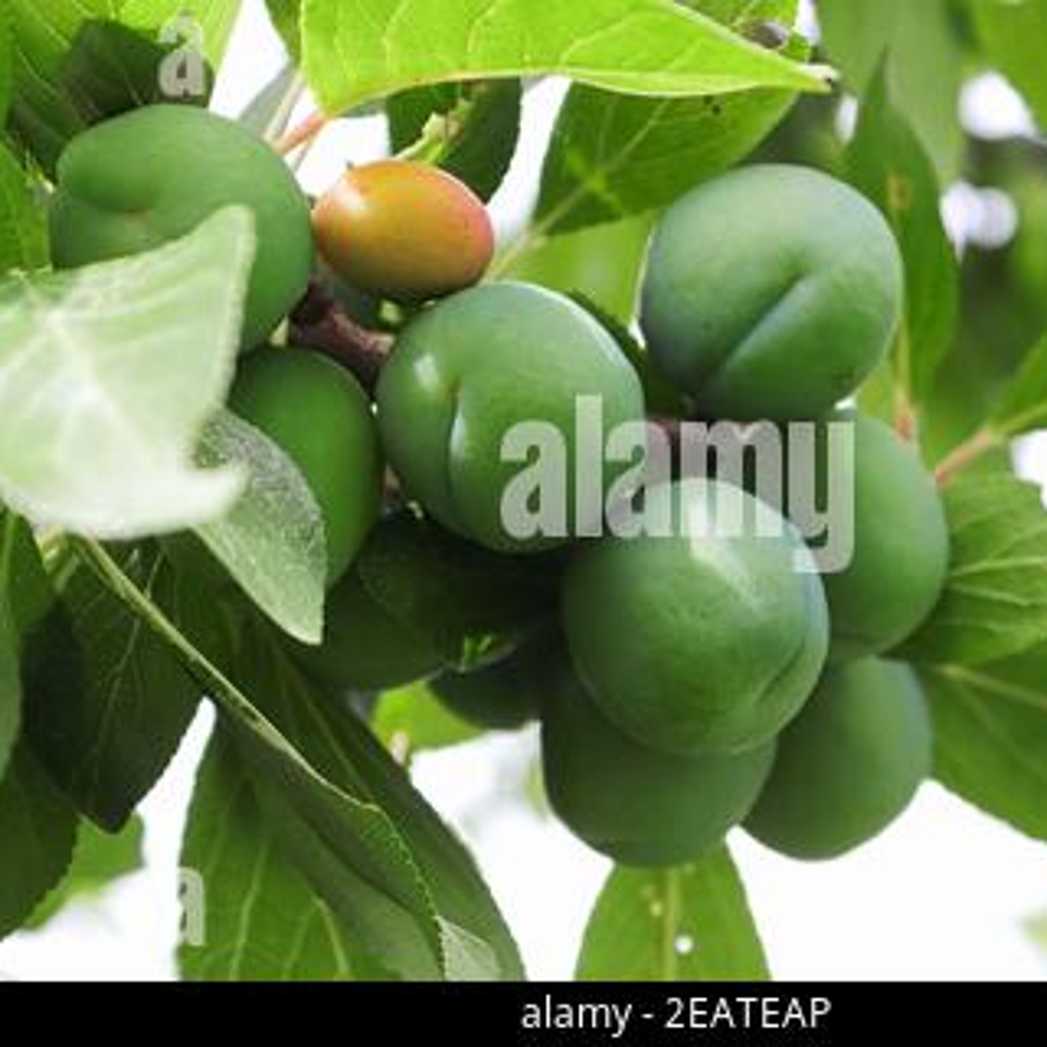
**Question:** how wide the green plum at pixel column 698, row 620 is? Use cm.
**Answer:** 3.5 cm.

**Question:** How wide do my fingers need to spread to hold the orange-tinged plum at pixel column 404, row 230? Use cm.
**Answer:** 1.8 cm.

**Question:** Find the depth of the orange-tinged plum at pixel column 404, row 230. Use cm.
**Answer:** 51.9 cm.

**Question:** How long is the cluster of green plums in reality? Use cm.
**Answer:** 14.1 cm.

